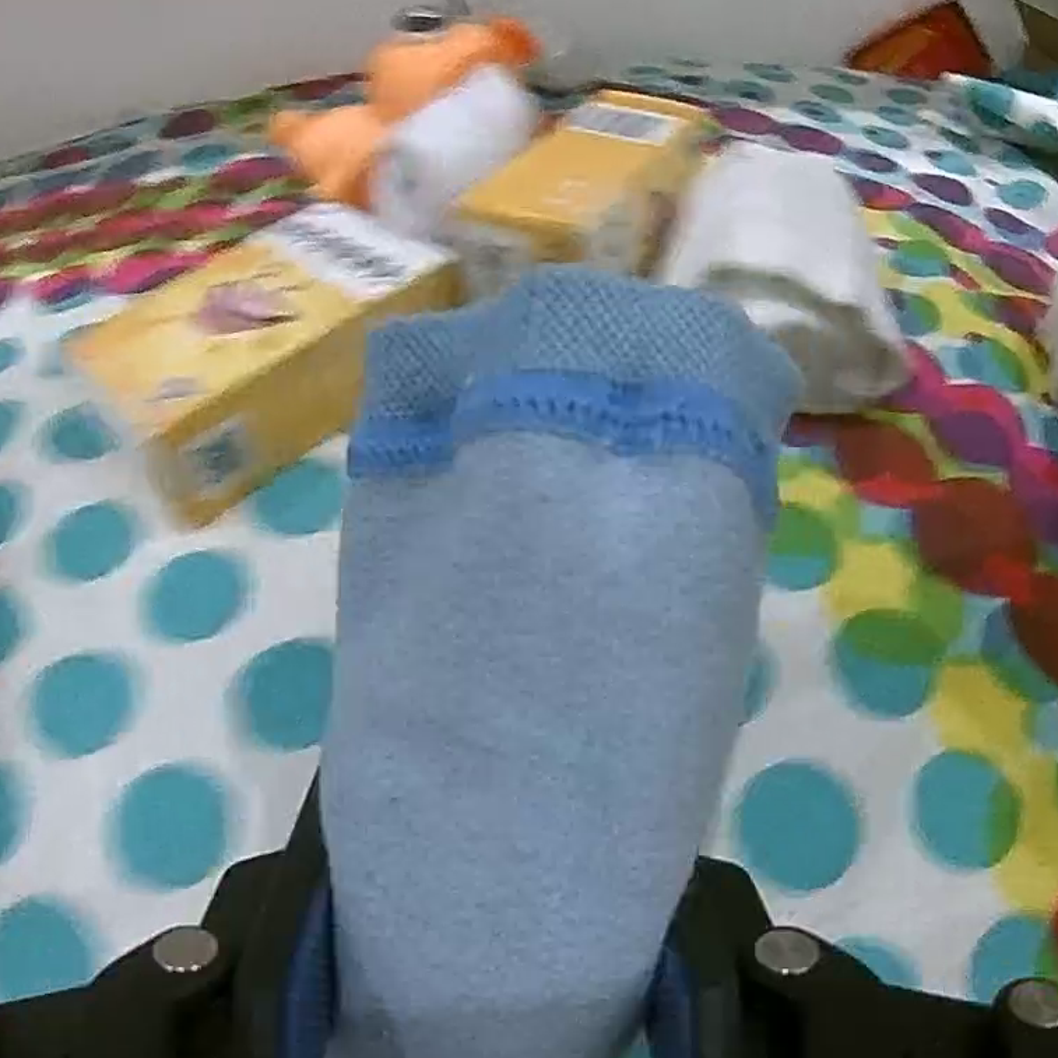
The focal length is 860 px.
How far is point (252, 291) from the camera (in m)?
0.19
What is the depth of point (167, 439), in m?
0.17
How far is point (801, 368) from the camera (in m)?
0.18
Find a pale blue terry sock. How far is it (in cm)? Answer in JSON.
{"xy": [548, 656], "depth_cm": 8.4}
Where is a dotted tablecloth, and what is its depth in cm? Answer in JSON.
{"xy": [164, 600], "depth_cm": 17.2}
